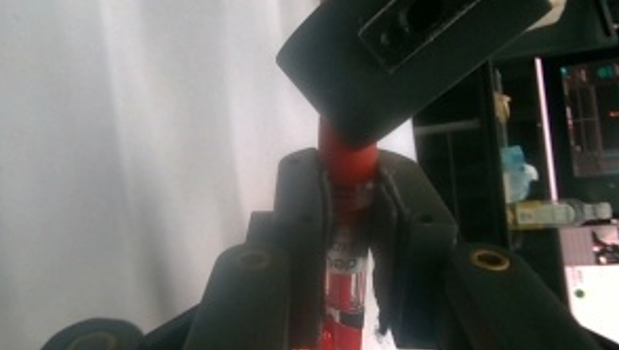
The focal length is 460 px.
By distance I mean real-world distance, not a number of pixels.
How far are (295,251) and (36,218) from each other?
0.152ft

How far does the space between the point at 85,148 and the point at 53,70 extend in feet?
0.052

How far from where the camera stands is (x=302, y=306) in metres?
0.079

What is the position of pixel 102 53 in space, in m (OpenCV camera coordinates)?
(-0.044, -0.026, 0.097)

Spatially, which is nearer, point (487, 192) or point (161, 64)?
point (161, 64)

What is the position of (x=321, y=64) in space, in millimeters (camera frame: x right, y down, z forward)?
(2, -16, 66)

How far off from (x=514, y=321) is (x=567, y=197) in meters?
1.707

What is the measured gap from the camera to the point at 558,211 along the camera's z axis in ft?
4.003

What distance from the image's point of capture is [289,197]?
83 mm

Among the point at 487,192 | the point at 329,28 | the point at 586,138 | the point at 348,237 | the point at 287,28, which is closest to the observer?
the point at 329,28

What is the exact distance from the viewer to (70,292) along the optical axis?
0.277ft

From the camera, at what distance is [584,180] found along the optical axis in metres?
1.534

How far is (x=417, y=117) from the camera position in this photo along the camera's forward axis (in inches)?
65.59

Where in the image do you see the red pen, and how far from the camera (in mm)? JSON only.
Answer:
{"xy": [342, 241], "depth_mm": 93}

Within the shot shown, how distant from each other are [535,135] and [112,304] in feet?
5.539

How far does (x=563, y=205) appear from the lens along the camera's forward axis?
1223 mm

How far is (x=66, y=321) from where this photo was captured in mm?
83

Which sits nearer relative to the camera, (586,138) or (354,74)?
(354,74)
